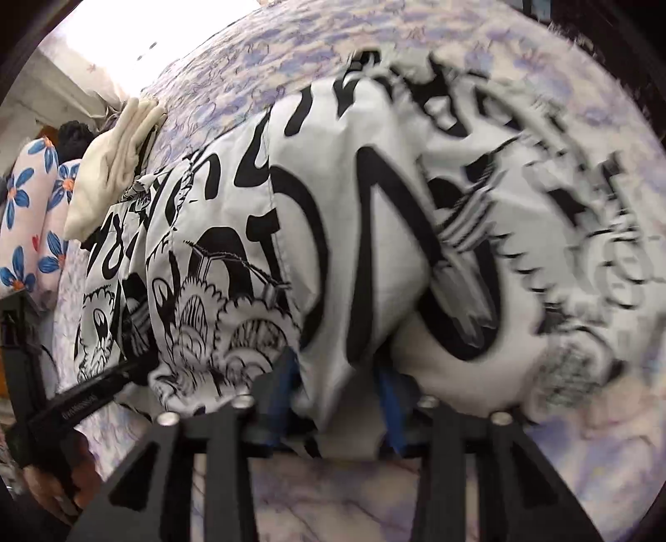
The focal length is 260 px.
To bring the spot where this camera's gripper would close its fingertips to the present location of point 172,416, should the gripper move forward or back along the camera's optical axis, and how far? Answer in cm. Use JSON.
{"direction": "back", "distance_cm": 6.2}

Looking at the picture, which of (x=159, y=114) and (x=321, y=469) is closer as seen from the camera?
(x=321, y=469)

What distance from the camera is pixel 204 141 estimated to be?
27.0 centimetres

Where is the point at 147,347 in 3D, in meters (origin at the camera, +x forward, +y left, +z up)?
(0.187, 0.174, -0.058)

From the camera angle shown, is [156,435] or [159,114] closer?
[156,435]

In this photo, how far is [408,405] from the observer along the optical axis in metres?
0.08

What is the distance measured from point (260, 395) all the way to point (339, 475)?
88mm

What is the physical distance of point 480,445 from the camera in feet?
0.20

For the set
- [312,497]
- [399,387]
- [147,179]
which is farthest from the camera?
[147,179]

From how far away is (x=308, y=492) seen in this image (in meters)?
0.12

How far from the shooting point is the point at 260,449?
0.06m

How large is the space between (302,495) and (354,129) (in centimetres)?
21.5

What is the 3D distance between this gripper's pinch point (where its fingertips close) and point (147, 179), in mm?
290

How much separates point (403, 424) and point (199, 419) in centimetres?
7.0

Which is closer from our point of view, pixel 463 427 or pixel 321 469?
pixel 463 427

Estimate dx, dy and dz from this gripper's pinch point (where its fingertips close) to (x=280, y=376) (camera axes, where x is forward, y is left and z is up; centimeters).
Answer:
(-3.3, 2.2, 0.0)

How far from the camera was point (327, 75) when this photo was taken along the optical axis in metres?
0.23

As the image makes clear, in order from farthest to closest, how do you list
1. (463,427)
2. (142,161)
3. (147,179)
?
1. (142,161)
2. (147,179)
3. (463,427)

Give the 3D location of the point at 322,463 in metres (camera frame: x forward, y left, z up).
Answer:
(0.129, 0.007, -0.110)

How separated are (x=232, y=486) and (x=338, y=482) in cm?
10.6

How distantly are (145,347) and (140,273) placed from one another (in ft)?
0.23

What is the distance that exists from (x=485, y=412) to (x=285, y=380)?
103 mm

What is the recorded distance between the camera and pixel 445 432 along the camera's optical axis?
6.2cm

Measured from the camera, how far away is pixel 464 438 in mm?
62

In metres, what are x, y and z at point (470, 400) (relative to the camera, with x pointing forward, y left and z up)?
(0.106, -0.069, -0.058)

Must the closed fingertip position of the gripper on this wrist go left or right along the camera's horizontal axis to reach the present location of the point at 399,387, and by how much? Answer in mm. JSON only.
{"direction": "right", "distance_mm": 24}

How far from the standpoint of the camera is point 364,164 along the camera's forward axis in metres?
0.10
